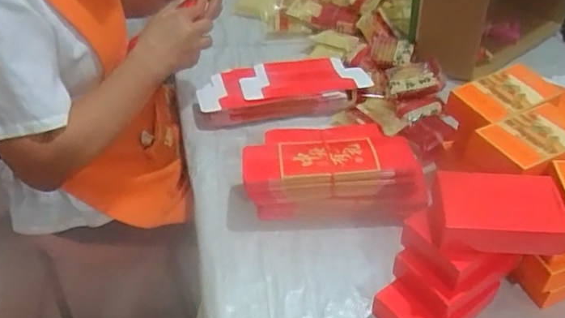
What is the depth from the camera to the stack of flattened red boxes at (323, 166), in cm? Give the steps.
Edges: (241, 174), (424, 175)
Real size parallel to the image plane ~ 31.0 cm
Size in pixels = sqrt((424 - 241)**2 + (175 - 174)**2) = 183 px
Focal length ~ 490 px
Depth = focal length * real size / size in pixels = 490 * 31.0 / 183 = 83.0 cm
